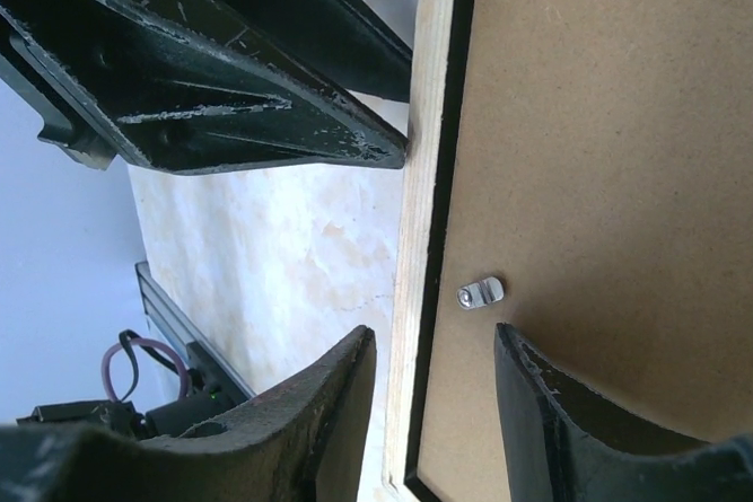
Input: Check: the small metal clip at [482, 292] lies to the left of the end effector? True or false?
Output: false
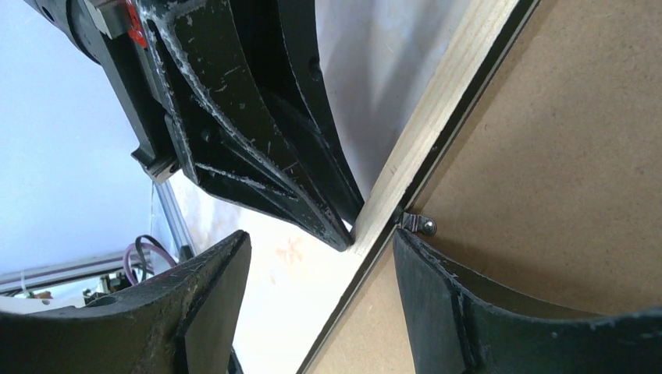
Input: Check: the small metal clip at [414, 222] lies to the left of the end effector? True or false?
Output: false
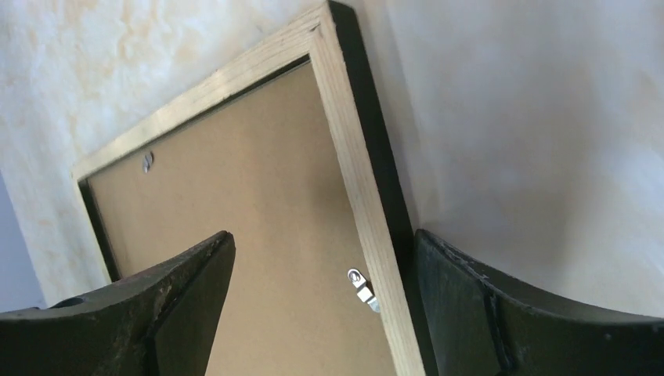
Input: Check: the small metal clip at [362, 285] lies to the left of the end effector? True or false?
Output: false
